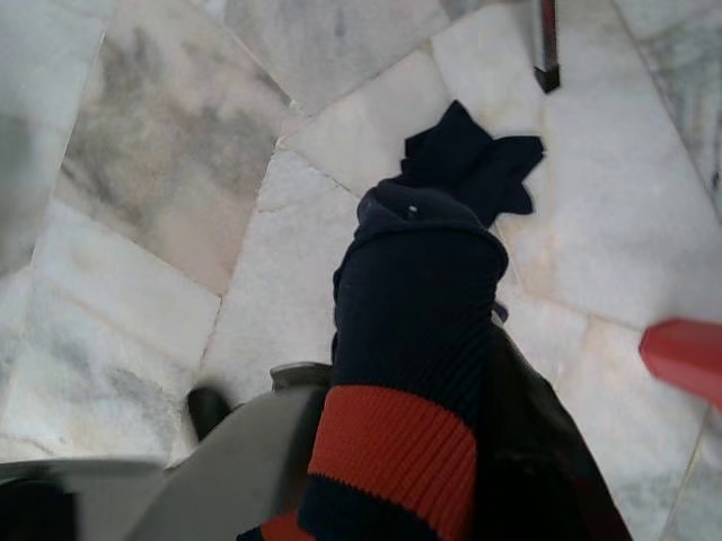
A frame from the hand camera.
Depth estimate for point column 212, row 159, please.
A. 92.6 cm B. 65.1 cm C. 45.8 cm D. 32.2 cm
B

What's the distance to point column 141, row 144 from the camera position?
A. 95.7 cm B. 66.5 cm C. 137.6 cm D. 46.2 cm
B

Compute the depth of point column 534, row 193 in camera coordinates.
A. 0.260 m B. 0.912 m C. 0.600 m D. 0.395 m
C

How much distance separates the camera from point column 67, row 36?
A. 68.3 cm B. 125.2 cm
A

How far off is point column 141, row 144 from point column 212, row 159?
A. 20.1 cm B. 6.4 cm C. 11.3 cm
C

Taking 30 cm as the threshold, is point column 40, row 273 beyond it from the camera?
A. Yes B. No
A

